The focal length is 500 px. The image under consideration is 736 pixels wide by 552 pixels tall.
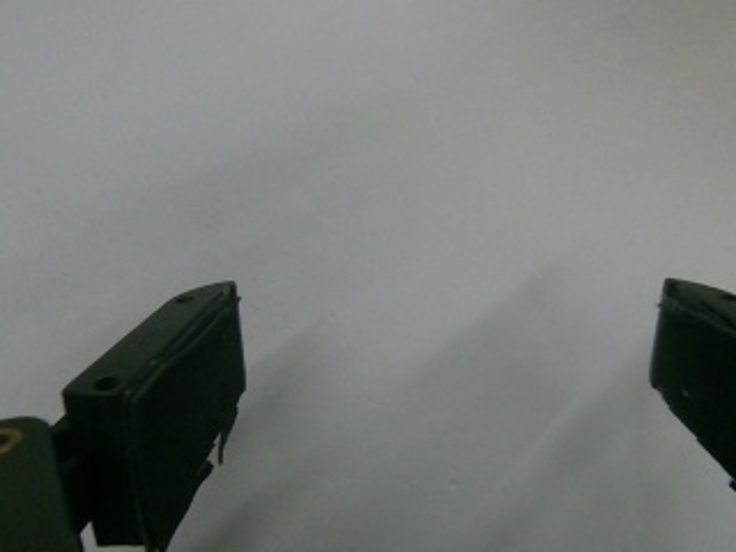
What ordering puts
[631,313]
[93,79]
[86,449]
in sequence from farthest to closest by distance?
[93,79] > [631,313] > [86,449]

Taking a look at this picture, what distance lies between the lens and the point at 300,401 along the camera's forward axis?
0.115 m

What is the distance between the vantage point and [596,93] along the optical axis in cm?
16.2

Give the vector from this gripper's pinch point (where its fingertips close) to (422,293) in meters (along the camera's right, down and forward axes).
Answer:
(-0.002, -0.003, 0.015)

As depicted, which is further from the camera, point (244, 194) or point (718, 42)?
point (718, 42)

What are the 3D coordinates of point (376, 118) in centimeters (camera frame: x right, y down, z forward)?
(0.3, -4.9, 15.5)

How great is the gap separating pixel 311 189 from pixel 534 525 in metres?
0.100

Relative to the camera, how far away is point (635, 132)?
0.506ft

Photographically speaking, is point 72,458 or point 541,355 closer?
point 72,458

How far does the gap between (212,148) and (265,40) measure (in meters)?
0.048

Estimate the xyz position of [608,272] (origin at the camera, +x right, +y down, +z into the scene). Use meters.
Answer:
(0.065, -0.001, 0.131)

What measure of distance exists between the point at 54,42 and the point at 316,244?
4.55 inches

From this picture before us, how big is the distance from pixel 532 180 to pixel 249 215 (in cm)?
8.2

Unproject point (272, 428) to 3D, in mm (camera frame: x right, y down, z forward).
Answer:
(-21, 34, 113)

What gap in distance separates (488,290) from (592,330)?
0.028 metres

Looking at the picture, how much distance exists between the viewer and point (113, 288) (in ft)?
0.419

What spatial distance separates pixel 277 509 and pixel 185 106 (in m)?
0.118

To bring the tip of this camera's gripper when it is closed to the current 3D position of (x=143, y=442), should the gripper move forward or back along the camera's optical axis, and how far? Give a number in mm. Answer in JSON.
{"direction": "back", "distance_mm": 49}

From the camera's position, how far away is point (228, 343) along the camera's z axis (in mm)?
86

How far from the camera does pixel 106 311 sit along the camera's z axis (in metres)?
0.125

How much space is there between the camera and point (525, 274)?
0.130m

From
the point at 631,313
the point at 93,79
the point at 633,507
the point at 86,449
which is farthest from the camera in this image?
the point at 93,79

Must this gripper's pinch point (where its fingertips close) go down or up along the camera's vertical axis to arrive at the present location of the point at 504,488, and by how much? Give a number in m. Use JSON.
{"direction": "down", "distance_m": 0.039}

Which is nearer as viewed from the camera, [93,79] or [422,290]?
[422,290]

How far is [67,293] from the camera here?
127 millimetres

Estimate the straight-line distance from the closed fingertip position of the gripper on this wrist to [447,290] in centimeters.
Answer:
1.6

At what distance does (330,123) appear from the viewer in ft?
0.503
